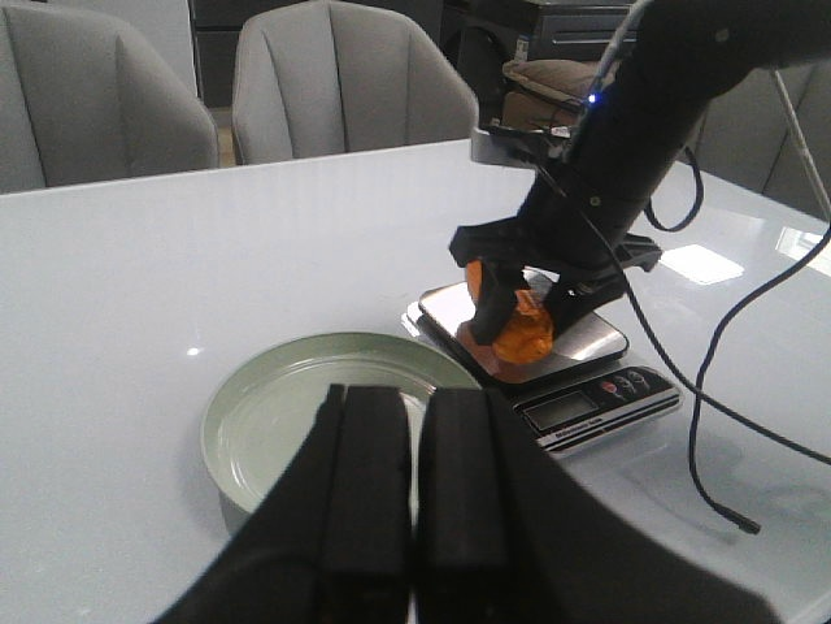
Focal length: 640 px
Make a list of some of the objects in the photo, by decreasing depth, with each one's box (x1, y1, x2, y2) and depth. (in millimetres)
- gray chair: [232, 0, 478, 164]; 1200 mm
- gray chair: [0, 0, 218, 192]; 1010 mm
- digital kitchen scale: [406, 282, 682, 455]; 481 mm

